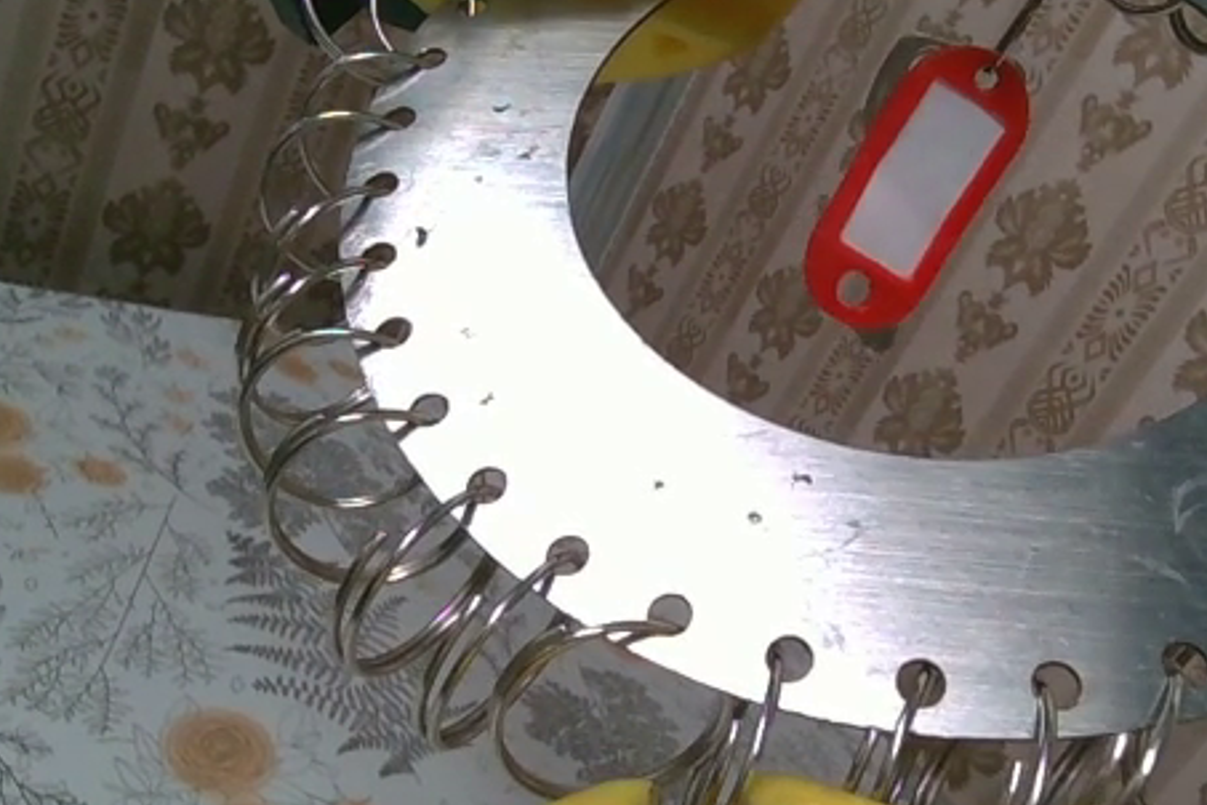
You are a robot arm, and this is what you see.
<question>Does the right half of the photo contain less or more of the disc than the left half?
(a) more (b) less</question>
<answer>a</answer>
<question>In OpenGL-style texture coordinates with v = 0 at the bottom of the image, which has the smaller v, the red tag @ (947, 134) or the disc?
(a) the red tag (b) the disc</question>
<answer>b</answer>
